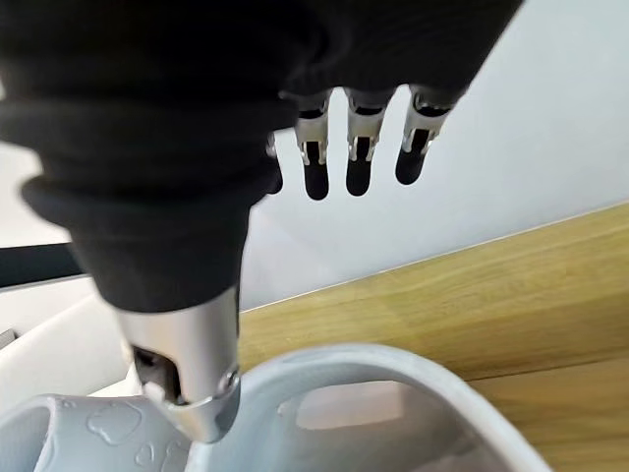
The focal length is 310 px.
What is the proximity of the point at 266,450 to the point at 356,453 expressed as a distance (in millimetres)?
53

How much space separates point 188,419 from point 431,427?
0.157 metres

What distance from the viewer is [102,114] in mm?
42

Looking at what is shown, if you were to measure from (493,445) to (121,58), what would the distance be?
0.153 m

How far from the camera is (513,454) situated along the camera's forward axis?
0.346 feet

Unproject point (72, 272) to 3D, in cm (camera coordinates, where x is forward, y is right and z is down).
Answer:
(17.3, -12.6, 1.2)

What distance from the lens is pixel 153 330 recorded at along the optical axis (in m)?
0.060

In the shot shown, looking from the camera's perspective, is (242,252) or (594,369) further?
(594,369)

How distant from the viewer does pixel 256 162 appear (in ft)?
0.183

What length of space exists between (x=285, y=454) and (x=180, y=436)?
5.9 centimetres

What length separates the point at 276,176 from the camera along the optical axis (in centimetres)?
6.6

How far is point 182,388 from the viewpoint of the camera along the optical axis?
69mm

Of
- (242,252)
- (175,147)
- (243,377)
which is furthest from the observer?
(243,377)

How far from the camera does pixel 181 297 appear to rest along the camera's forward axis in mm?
57

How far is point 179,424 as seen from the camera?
78 mm

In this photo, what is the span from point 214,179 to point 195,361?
1.51 inches

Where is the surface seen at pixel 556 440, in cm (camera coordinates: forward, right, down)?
(15.4, 12.9, 9.5)

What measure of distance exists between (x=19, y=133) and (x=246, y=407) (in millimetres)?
160

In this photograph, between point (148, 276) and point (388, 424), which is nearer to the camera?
point (148, 276)

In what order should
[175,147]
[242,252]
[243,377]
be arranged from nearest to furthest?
1. [175,147]
2. [242,252]
3. [243,377]

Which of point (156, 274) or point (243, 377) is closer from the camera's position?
point (156, 274)

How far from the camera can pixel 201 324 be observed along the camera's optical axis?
6.0 centimetres

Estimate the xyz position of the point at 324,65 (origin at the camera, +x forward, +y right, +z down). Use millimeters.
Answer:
(62, 5, -37)
